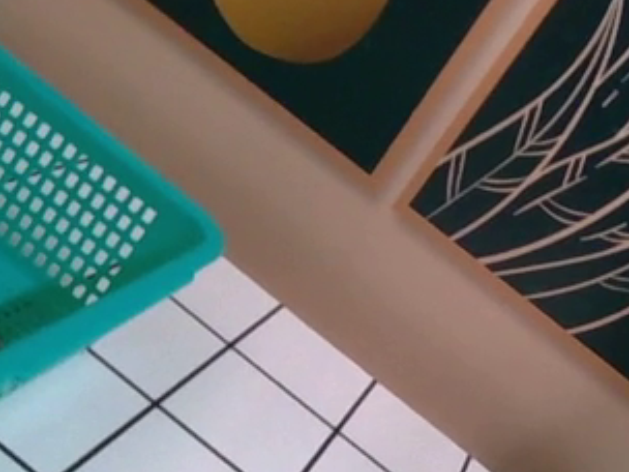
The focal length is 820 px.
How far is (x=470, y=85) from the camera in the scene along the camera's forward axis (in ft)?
2.183

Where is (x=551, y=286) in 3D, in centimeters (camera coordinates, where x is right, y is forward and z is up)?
(20.1, 67.6, -4.3)

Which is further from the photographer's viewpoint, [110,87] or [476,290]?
[110,87]

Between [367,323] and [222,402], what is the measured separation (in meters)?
0.227

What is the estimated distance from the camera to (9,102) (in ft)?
1.759

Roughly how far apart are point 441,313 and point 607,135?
0.208m

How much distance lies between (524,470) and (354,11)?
429 mm

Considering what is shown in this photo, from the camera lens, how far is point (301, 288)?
765 millimetres

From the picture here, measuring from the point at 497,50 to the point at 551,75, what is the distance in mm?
47

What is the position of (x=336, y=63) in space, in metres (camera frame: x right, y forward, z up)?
(0.020, 0.705, 0.143)

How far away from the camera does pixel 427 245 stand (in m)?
0.711

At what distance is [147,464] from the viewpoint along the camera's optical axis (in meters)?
0.475

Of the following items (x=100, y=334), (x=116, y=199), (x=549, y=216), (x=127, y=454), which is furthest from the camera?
(x=549, y=216)

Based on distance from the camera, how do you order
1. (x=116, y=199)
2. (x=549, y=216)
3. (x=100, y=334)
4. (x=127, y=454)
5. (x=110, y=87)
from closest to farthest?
(x=100, y=334) → (x=127, y=454) → (x=116, y=199) → (x=549, y=216) → (x=110, y=87)

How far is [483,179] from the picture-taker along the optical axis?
0.679 metres

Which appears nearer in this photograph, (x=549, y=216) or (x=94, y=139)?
(x=94, y=139)

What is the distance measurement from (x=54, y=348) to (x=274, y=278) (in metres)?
0.423

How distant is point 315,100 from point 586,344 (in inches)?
12.29

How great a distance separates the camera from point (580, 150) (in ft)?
2.109

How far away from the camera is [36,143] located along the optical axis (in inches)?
21.02

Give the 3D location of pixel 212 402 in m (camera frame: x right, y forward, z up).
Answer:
(-0.067, 0.547, -0.111)

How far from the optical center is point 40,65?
2.669ft

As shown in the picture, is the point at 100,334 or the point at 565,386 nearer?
the point at 100,334
